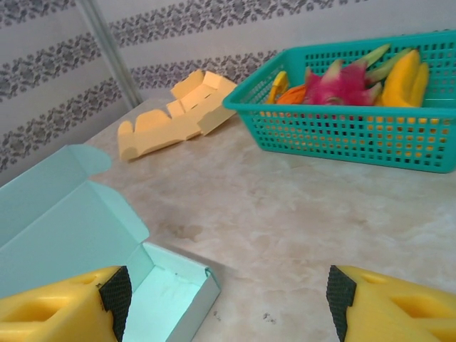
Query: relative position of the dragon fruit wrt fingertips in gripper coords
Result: right: 172 mm; up: 14 mm; forward: 351 mm
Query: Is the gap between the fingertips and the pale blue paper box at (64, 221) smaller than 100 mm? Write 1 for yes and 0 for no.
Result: 0
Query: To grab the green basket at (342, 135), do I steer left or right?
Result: right
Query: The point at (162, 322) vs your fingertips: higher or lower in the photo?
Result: lower
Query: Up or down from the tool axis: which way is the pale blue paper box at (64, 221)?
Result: down
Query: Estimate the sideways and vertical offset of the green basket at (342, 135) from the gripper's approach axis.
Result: right: 153 mm; down: 44 mm
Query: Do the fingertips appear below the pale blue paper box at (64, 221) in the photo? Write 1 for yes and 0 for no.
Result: 1
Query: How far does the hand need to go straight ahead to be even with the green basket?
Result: 289 mm
